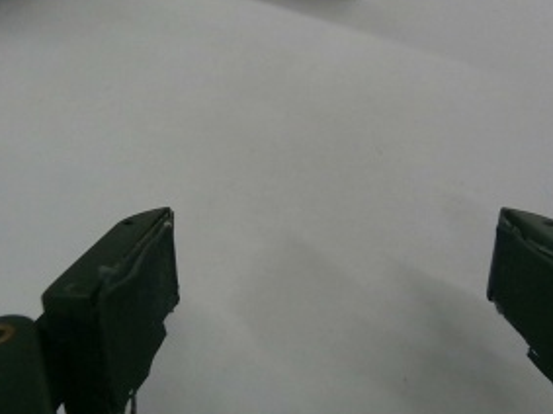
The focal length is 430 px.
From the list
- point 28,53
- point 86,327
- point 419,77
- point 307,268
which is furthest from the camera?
point 28,53

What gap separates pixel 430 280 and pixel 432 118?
0.199 feet

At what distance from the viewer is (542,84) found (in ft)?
0.497

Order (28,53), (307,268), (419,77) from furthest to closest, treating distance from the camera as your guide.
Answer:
(28,53) > (419,77) > (307,268)

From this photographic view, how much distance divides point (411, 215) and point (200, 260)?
68mm

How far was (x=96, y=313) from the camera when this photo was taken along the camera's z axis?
2.55 inches

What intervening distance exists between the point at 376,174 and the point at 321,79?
0.047m

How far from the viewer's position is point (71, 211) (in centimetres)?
14.6

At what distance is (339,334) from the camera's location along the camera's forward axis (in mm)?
118

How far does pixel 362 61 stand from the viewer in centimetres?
16.6

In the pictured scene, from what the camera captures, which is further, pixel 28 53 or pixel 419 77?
pixel 28 53

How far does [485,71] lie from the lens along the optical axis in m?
0.157

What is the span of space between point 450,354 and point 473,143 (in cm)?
7.2

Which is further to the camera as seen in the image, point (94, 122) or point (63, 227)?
point (94, 122)

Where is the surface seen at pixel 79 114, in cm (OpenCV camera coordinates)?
(-7.6, -3.6, 16.7)

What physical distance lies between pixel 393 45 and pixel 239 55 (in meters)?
0.062

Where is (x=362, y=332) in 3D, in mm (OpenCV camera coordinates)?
(24, 35, 118)

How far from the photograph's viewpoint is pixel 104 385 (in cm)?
6.7

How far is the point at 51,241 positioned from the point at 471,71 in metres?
0.161

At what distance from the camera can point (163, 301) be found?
0.294 ft

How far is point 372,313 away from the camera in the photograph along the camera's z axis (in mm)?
120

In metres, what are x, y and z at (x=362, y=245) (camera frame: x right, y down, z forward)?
(0.027, 0.012, 0.130)

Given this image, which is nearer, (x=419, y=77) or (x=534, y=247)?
(x=534, y=247)
